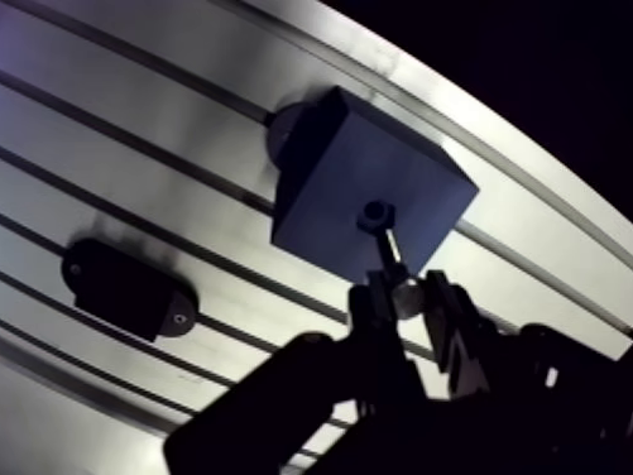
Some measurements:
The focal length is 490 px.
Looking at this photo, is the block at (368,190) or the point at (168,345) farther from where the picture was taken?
point at (168,345)
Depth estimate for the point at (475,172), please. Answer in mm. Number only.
292
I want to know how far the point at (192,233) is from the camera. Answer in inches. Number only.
12.0
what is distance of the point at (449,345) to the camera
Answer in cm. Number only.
14.2
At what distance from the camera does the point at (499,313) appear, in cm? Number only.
34.5
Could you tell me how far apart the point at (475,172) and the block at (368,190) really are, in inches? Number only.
4.2
